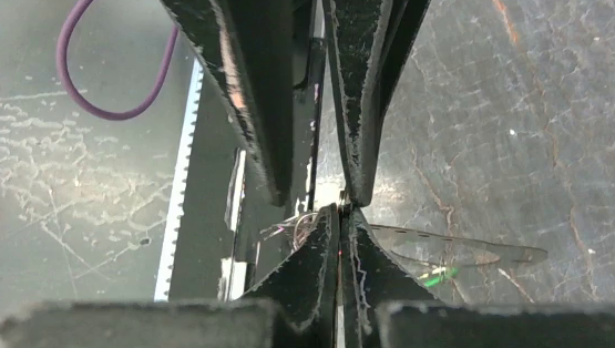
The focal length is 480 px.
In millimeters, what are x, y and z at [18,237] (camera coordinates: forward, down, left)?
(471, 59, 269)

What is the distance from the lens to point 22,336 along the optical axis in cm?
3.4

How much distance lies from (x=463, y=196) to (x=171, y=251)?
24.9 centimetres

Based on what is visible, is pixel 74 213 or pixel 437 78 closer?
pixel 437 78

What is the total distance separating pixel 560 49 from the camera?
1.231 feet

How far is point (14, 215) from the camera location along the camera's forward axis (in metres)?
0.479

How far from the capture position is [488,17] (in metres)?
0.401

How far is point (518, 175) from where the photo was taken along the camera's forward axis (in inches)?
14.13

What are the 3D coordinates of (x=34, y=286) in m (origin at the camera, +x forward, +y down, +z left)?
(0.451, 0.101, 0.243)

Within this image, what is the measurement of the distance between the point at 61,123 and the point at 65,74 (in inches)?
5.84

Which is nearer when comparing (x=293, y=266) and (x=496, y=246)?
(x=293, y=266)

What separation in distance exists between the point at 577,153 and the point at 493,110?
0.072 meters

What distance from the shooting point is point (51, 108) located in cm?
50.4

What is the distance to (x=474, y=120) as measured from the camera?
0.380m

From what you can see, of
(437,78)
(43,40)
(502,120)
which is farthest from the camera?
(43,40)

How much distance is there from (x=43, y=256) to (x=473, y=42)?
0.429m

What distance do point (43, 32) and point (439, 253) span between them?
0.476m

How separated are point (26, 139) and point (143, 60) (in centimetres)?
14.2

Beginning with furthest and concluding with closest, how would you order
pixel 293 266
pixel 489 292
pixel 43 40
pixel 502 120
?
pixel 43 40 > pixel 502 120 > pixel 489 292 > pixel 293 266

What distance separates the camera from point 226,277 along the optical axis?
1.316 ft

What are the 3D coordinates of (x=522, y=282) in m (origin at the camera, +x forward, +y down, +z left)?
(0.338, 0.079, -0.157)

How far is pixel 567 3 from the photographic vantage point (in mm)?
383

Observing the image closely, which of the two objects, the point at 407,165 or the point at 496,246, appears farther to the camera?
the point at 407,165
